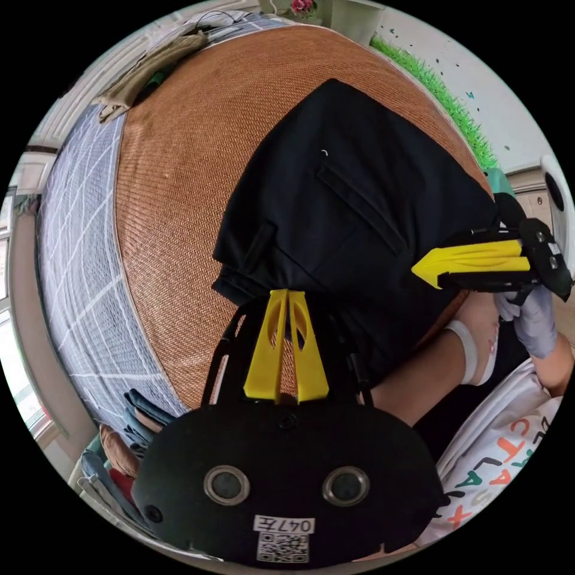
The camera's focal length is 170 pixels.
> Tell me how far it is between pixel (299, 252) and pixel (418, 232). Report lengths in centimeters. Round it. Write numbers in words.
Thirty centimetres
> What's the 3D distance pixel (310, 229) to pixel (265, 182)? Report lengths in centimeters. Round it. Write numbers in words.
Fifteen centimetres
> how far is pixel (285, 246) from pixel (392, 227) in real life
Report lengths in centimeters. Round it. Write numbers in words.
Twenty-five centimetres
